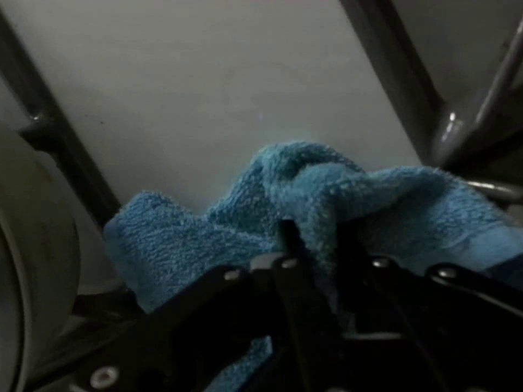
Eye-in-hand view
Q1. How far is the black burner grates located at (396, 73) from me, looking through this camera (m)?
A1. 0.184 metres

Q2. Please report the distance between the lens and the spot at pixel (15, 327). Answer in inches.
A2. 4.9 inches

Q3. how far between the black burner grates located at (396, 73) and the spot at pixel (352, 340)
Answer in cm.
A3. 13.3 centimetres

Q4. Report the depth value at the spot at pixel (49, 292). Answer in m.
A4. 0.145 metres

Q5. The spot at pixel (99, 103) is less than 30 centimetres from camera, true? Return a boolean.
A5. true

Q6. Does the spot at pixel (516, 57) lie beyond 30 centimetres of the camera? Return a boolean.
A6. false

